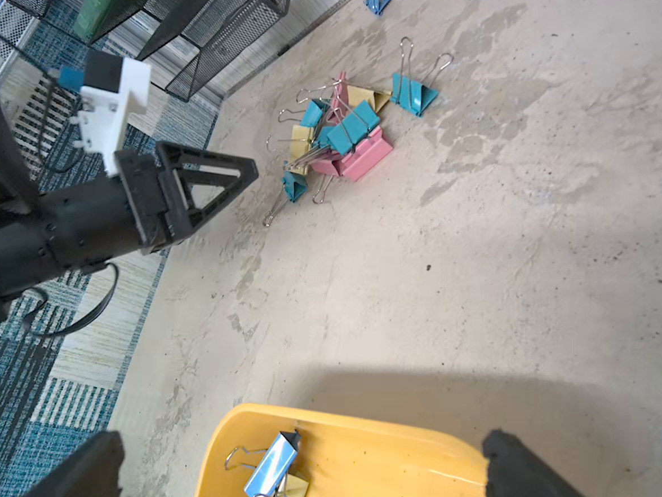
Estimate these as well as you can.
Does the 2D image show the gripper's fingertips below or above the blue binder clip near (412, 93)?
Below

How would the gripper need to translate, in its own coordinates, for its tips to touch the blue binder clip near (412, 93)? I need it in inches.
Right by 3.9 inches, up by 1.8 inches, forward by 12.3 inches

